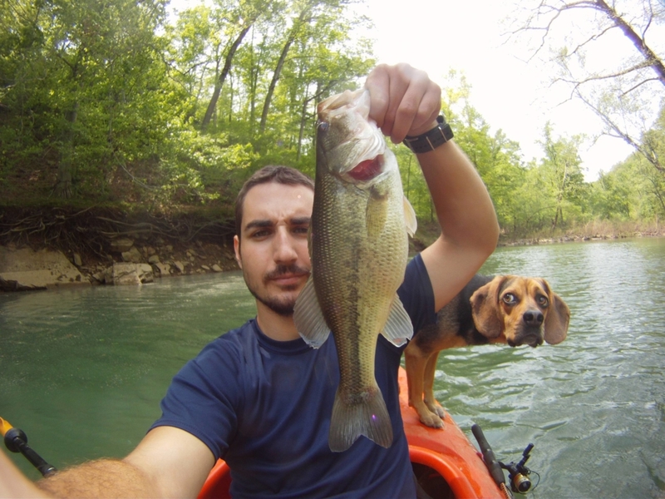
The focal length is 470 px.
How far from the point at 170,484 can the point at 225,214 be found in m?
24.2

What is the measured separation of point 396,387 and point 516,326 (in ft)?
5.67

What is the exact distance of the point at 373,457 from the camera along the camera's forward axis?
2154 millimetres

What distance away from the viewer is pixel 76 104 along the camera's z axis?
1703 cm

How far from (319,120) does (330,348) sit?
44.1 inches

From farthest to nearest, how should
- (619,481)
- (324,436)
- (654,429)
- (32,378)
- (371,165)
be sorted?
(32,378) → (654,429) → (619,481) → (324,436) → (371,165)

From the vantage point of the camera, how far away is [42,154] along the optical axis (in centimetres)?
2070

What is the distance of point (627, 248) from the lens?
3138cm

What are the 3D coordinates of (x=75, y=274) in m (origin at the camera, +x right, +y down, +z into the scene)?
(-10.14, 1.00, 18.62)

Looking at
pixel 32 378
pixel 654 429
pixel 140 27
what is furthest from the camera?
pixel 140 27

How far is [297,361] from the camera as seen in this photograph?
2283 millimetres

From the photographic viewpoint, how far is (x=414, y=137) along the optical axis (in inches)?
86.8

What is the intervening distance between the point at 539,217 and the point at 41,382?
172 ft

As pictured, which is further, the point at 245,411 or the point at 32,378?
the point at 32,378

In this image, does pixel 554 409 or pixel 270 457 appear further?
pixel 554 409

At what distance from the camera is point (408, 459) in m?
2.42

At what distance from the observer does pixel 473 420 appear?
5.27 metres

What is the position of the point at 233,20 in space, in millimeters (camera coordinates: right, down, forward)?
(-5369, -12482, 25750)

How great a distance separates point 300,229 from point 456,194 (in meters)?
0.81

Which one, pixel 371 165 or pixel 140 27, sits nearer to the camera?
pixel 371 165

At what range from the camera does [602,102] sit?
2152 centimetres

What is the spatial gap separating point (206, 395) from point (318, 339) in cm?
60

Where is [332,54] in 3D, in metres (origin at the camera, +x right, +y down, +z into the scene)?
(-0.03, -12.05, 29.20)
